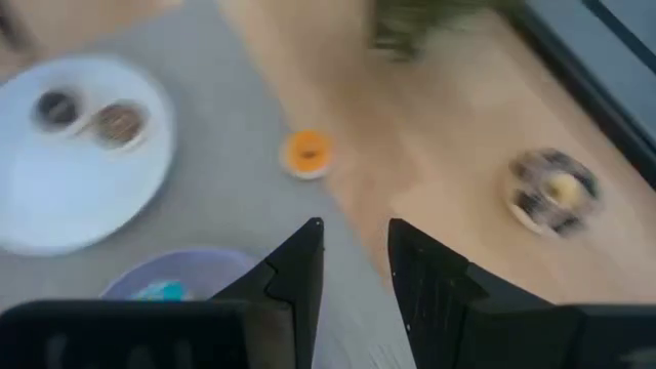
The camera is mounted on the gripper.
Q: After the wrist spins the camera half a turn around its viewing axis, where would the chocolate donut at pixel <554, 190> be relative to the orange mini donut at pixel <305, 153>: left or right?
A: left
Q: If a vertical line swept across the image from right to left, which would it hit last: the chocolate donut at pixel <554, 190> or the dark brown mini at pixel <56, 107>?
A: the dark brown mini
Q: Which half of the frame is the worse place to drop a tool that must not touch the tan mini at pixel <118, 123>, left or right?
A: left
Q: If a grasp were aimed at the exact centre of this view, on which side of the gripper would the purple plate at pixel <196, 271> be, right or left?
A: left
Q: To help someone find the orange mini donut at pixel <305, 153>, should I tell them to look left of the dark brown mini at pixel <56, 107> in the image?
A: no
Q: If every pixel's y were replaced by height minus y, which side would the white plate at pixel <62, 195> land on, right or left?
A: left
